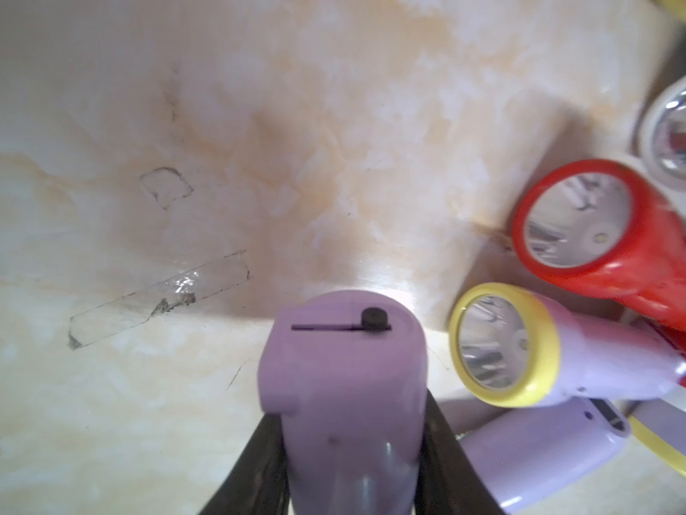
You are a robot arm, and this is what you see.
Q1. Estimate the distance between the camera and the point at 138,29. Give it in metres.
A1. 0.078

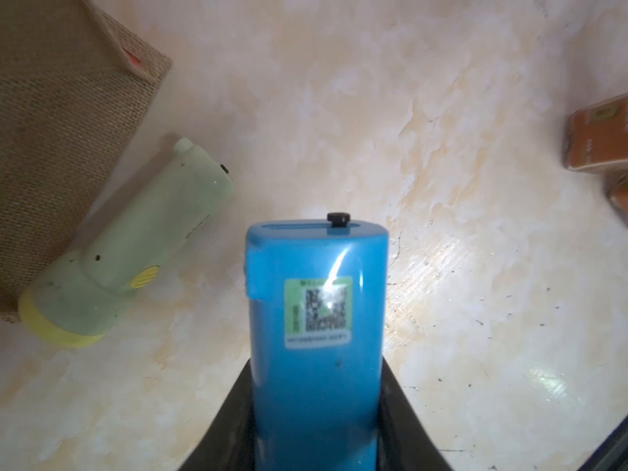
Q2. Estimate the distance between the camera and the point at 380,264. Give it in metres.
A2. 0.067

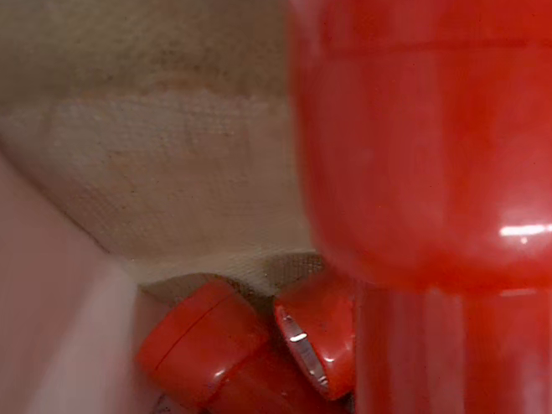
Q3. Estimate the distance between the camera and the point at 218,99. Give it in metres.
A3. 0.128

